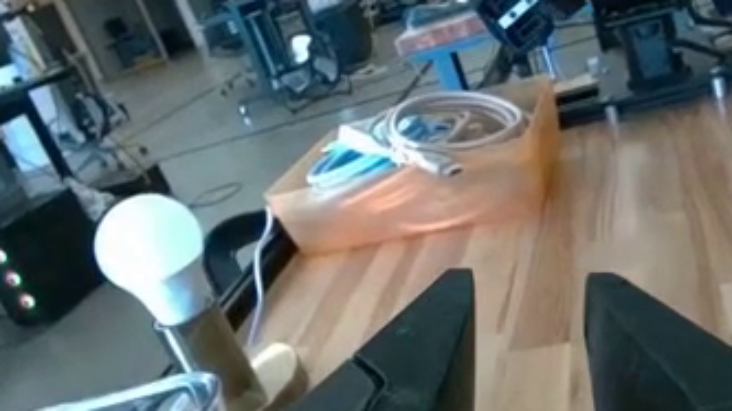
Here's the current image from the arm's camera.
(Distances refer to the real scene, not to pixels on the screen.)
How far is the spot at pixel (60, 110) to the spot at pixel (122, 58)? 0.81 meters
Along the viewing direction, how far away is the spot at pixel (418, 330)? 0.08 meters
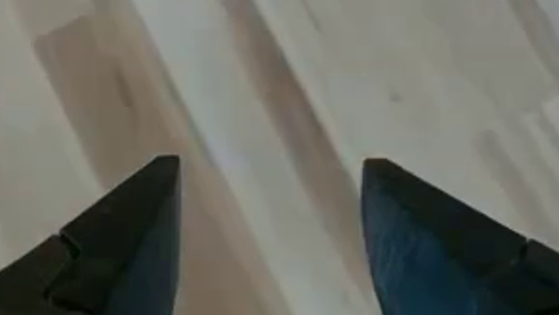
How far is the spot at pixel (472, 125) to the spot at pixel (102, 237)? 0.20 meters
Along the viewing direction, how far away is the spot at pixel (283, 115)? 0.25 meters
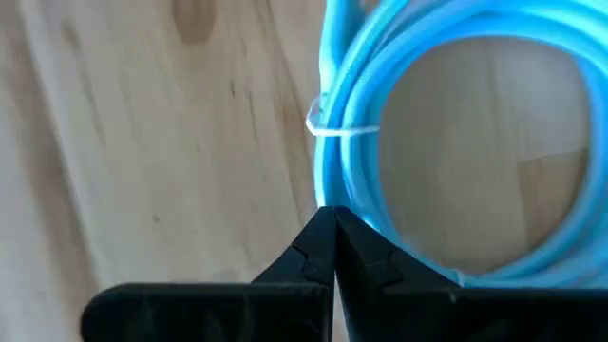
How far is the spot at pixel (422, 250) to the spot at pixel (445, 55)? 0.08 meters
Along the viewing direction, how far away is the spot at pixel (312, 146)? 0.12 meters
